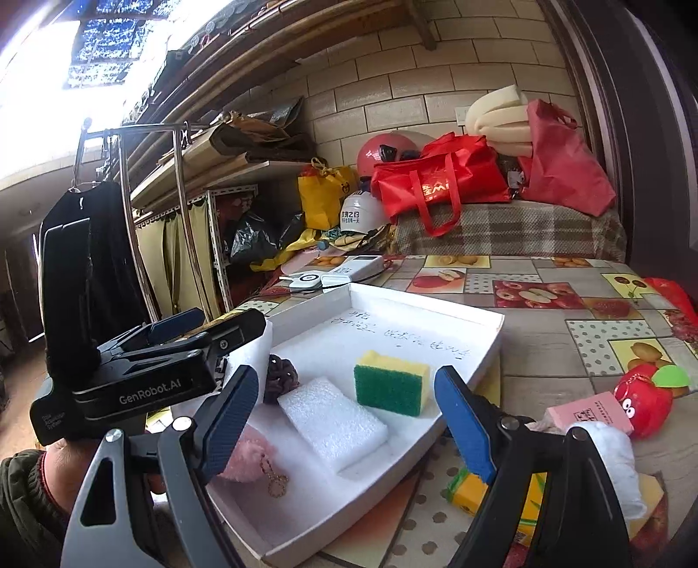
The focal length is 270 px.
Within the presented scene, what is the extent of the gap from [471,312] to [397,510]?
22.4 centimetres

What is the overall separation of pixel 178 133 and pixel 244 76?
42.8cm

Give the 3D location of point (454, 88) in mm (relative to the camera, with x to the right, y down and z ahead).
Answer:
(443, -845, 787)

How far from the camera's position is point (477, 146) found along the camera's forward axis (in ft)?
2.00

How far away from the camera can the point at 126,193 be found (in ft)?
1.97

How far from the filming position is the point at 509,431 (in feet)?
0.21

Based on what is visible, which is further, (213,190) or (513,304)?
(213,190)

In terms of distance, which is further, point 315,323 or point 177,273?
point 177,273

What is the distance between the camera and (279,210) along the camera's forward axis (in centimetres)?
126.2

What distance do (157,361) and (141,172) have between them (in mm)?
2372

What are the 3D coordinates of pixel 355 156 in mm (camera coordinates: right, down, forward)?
(43, -630, 1103)

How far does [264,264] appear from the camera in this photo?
3.953 feet

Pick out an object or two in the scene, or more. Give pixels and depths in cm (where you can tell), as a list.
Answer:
- pink card (589,413)
- white plush (615,459)
- pink plush (249,455): 13.5 cm
- yellow carton (472,493): 11.1 cm
- yellow-green sponge (391,387): 20.6 cm
- dark scrunchie (282,380): 24.5 cm

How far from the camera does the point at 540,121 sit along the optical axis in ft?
1.52

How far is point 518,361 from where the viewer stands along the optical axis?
241mm

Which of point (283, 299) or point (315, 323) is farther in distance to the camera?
point (283, 299)

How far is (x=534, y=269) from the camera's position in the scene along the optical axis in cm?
47.1

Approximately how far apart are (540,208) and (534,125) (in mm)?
239
